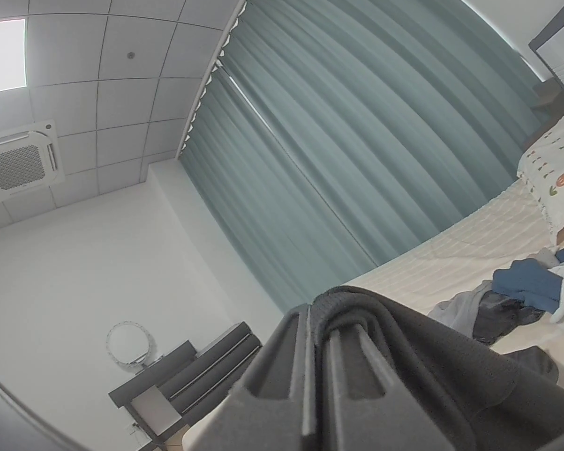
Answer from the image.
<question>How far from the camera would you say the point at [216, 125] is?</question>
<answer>The camera is 2.57 meters from the point at [216, 125].</answer>
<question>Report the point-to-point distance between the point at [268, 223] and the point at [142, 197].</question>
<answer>2.03 meters or so.</answer>
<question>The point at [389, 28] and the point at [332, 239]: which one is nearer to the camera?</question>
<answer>Going with the point at [389, 28].</answer>
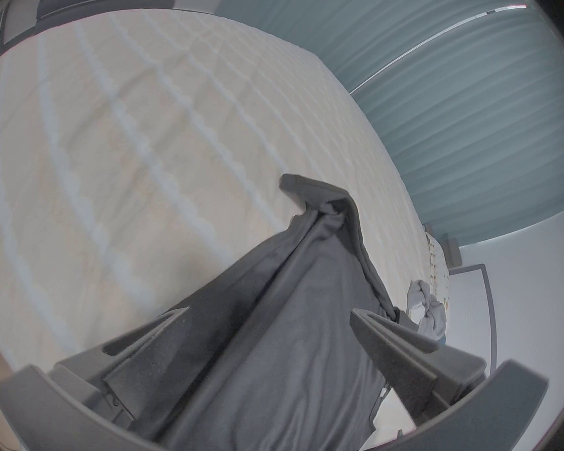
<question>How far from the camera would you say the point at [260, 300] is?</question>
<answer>The camera is 0.15 meters from the point at [260, 300].</answer>
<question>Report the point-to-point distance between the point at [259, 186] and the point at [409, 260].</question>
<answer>0.66 meters or so.</answer>
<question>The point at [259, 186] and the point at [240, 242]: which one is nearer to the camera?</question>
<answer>Going with the point at [240, 242].</answer>
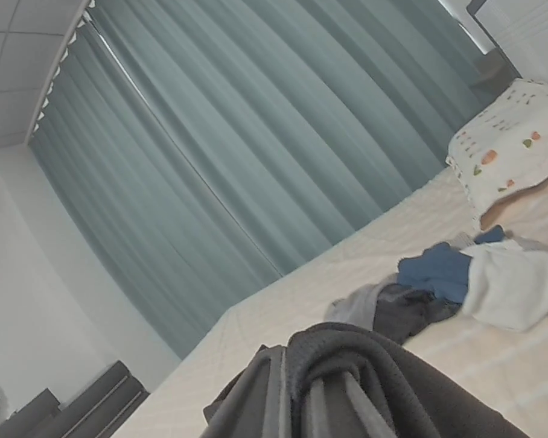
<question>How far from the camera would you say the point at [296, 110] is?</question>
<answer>The camera is 1.65 meters from the point at [296, 110].</answer>
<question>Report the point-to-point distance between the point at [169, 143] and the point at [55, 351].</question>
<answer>2.22 meters or so.</answer>
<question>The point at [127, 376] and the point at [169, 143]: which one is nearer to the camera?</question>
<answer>Going with the point at [169, 143].</answer>
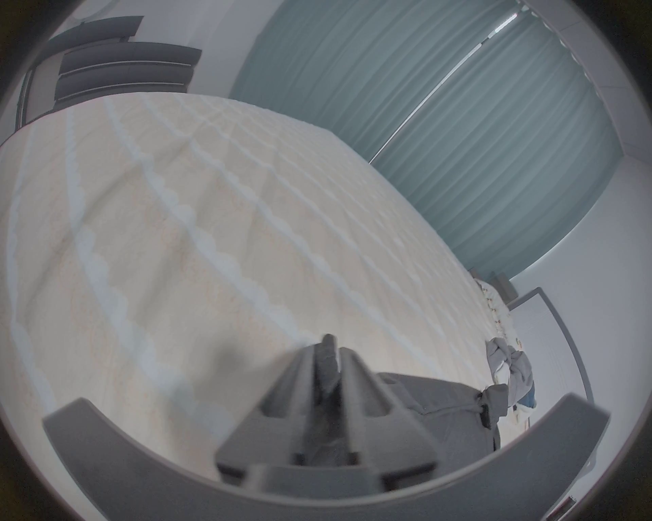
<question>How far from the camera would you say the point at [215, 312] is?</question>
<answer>The camera is 0.10 meters from the point at [215, 312].</answer>
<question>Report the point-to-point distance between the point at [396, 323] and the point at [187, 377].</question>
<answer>0.20 meters or so.</answer>
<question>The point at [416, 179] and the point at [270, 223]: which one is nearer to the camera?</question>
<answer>Going with the point at [270, 223].</answer>
